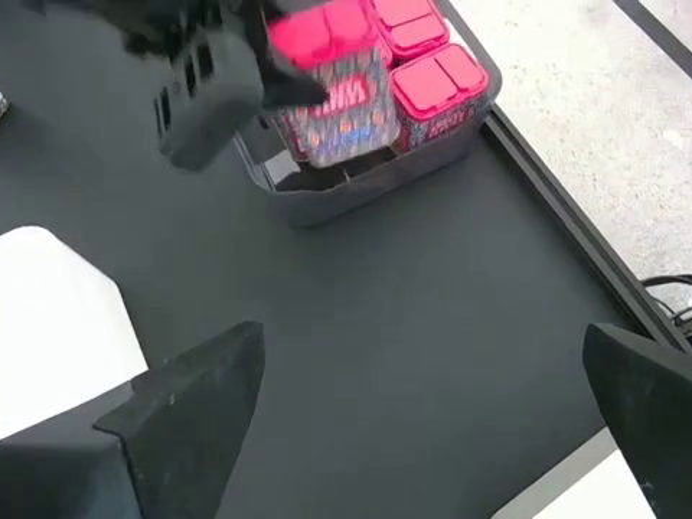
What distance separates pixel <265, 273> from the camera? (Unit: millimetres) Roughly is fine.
389 mm
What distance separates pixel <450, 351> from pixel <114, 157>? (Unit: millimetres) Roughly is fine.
341 mm
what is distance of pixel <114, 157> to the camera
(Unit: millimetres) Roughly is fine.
436 mm
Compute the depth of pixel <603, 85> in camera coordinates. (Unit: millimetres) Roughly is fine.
1371 mm
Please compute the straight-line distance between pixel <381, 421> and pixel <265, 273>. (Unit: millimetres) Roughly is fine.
149 mm
